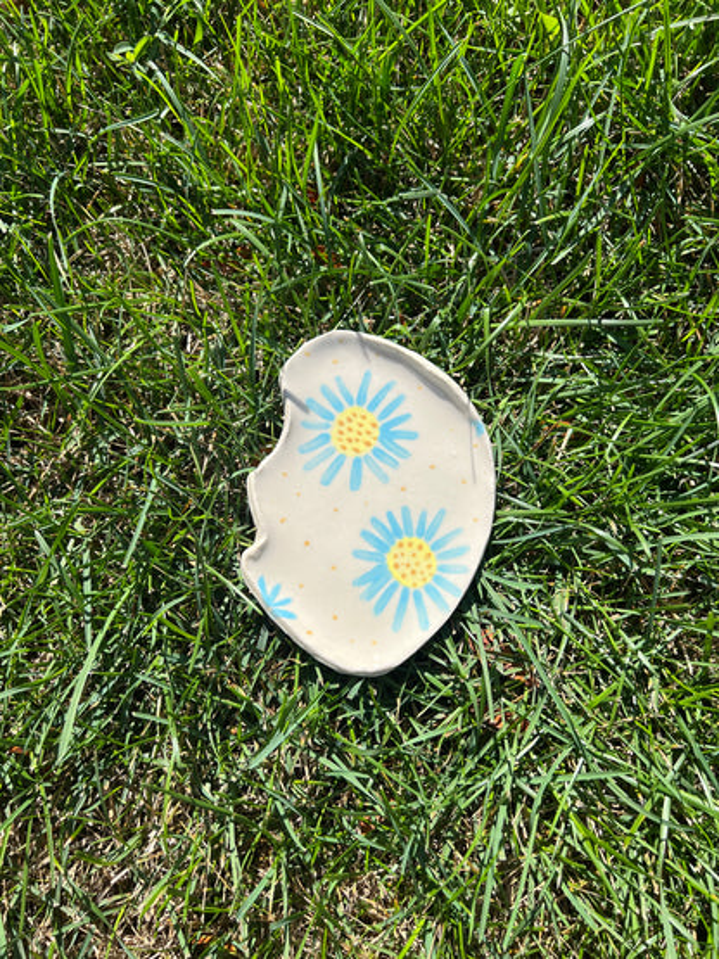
Work out how far pixel (x=484, y=85) is from the oyster-shaped plate at (x=367, y=501).
(1) 3.5 centimeters
(2) 19.1 centimeters
(3) 6.2 centimeters
(4) 10.9 centimeters
(2) 19.1 centimeters
Judge whether the oyster-shaped plate at (x=367, y=501) lies more than 100 centimeters away from the camera.
(1) No
(2) Yes
(1) No
what depth is pixel (x=484, y=85) at
(1) 18.5 centimeters
(2) 54.6 centimeters
(3) 31.8 centimeters
(4) 10.8 centimeters
(2) 54.6 centimeters
How far back from the lens is pixel (x=94, y=222)?
(1) 55.0 centimeters
(2) 81.5 centimeters
(1) 55.0 centimeters
Find the depth of pixel (x=332, y=572).
(1) 90.3 centimeters
(2) 29.6 centimeters
(3) 51.7 centimeters
(3) 51.7 centimeters
